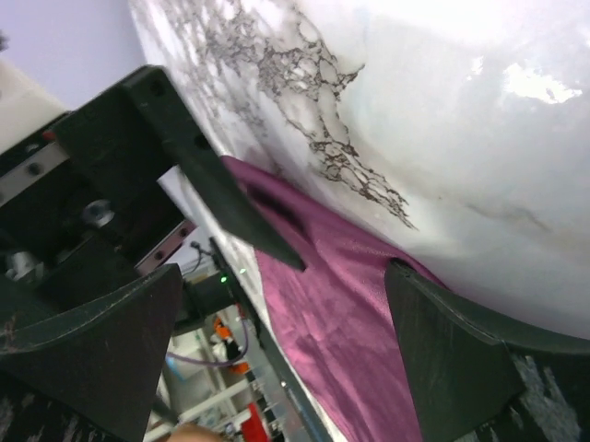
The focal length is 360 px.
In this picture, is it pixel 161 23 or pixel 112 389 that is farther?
pixel 161 23

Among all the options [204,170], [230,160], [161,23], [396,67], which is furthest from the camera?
[161,23]

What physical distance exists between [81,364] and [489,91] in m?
0.11

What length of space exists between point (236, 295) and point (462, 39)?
551mm

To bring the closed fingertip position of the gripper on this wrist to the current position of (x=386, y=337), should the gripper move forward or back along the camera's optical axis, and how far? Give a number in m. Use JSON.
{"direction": "forward", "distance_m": 0.033}

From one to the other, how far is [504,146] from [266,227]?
0.12m

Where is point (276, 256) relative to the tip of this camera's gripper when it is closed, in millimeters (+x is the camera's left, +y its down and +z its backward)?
(5, -2, -42)

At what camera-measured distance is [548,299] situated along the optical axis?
0.303 feet

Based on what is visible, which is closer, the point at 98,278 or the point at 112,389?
the point at 112,389

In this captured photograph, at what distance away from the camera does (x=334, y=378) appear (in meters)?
0.28

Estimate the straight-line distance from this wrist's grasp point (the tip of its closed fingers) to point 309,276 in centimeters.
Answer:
9.9

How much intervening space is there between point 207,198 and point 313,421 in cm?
39.8

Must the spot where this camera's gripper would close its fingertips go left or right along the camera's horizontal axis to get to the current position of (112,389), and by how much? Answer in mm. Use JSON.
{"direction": "left", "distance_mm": 43}

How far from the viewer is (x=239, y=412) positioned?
2.09m

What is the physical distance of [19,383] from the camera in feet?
0.21

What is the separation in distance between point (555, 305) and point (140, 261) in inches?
7.81

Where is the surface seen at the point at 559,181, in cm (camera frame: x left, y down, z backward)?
(-5.7, -0.9, -7.8)

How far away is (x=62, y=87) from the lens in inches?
21.96

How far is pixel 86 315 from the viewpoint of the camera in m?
0.09

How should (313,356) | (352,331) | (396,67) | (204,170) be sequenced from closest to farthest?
1. (396,67)
2. (204,170)
3. (352,331)
4. (313,356)

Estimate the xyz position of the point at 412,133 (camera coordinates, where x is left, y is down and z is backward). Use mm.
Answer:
(-36, -28, -112)

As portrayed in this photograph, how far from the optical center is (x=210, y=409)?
204.2 cm

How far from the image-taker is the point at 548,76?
0.07m

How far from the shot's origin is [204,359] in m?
2.23

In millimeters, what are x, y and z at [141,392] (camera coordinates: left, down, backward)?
(48, 53, -111)

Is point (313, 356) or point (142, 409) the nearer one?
point (142, 409)

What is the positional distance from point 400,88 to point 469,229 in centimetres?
4.7
